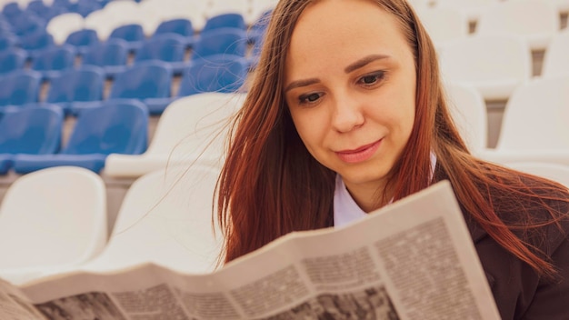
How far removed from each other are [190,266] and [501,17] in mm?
1533

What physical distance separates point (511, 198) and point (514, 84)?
2.68 feet

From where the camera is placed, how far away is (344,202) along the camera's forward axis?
55cm

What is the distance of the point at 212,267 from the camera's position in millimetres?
779

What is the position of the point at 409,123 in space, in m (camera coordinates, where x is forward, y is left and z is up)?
(0.45, -0.11, 0.03)

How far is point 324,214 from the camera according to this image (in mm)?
568

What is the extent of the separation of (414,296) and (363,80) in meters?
0.20

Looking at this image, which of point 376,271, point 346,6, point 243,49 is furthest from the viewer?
point 243,49

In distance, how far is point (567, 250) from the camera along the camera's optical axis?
409 millimetres

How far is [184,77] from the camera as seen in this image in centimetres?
206

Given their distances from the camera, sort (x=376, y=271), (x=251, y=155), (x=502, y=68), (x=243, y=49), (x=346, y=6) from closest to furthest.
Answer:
(x=376, y=271) → (x=346, y=6) → (x=251, y=155) → (x=502, y=68) → (x=243, y=49)

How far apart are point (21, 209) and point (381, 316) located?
98cm

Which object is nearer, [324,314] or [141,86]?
[324,314]

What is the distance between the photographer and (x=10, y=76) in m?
2.33

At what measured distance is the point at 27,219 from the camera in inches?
42.2

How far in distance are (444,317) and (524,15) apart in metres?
1.79

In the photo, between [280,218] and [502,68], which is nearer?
[280,218]

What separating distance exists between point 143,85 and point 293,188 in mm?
1632

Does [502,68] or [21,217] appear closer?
[21,217]

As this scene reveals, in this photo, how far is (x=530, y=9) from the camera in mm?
1801

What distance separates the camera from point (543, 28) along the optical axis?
5.74 ft

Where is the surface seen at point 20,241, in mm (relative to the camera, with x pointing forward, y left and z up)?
(1051, 553, -170)

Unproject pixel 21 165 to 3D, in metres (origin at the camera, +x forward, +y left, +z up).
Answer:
(1.50, 0.78, -0.02)
